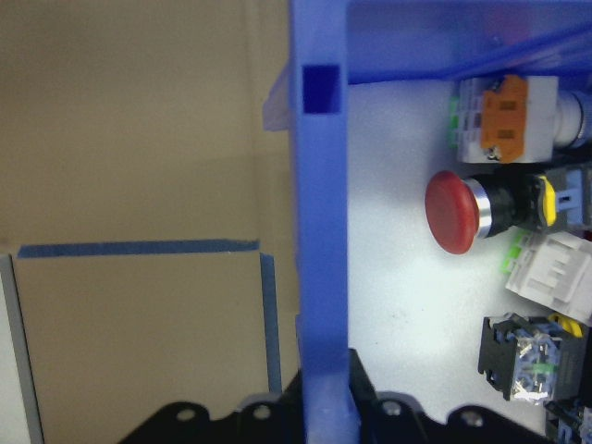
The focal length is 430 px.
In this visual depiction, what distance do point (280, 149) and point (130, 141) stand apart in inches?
4.15

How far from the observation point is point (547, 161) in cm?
22.7

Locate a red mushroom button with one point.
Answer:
[451,210]

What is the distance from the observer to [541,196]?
0.219 m

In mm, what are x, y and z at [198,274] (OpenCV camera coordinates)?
(-75, 39, 315)

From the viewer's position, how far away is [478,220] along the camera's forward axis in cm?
22.6

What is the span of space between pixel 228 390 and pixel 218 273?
94mm

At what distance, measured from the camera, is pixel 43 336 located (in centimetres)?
32.5

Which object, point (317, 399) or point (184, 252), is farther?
point (184, 252)

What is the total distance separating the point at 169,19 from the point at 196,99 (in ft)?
0.179

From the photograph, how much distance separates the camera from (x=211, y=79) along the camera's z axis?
0.961 feet

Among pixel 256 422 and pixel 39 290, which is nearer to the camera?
pixel 256 422

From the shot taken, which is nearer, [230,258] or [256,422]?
[256,422]

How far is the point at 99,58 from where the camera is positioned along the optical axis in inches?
11.46

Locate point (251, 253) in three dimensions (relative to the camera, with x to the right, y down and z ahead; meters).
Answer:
(-0.035, 0.024, 0.312)

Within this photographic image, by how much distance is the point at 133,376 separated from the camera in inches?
12.96

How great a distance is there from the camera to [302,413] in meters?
0.115

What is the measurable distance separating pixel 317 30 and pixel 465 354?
0.257m
